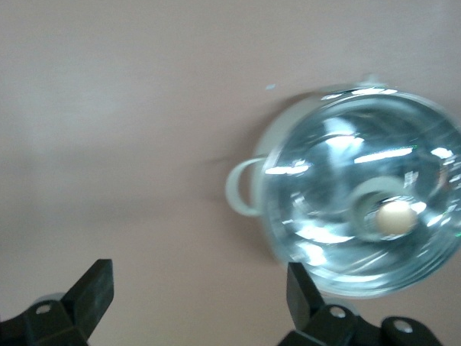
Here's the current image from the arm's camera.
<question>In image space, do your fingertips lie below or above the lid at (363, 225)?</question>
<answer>below</answer>
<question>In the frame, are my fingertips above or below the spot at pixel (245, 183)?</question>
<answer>below</answer>
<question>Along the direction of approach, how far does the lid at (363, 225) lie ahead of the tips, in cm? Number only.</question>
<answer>15.6</answer>
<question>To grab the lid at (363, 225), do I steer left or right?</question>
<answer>right</answer>
